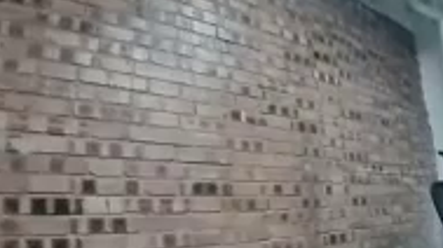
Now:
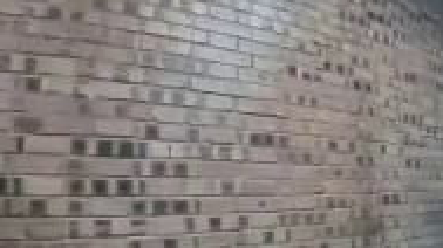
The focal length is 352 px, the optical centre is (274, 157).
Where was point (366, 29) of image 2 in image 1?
[312, 69]
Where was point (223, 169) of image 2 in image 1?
[164, 222]
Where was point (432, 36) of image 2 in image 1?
[377, 72]
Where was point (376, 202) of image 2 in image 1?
[323, 243]
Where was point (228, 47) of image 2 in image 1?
[169, 94]
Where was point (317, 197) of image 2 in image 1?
[263, 244]
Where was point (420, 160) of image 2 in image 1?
[367, 197]
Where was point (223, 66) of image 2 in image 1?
[164, 114]
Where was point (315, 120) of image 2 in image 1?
[259, 165]
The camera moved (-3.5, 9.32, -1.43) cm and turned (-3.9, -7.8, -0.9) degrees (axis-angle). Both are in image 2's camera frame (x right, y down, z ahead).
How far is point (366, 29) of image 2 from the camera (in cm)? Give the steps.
Same point in image 1: (312, 69)
Lens distortion: too large to triangulate
Depth ≈ 172.6 cm
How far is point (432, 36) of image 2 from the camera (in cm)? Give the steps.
Same point in image 1: (377, 72)
Lens distortion: too large to triangulate
Depth ≈ 208.2 cm
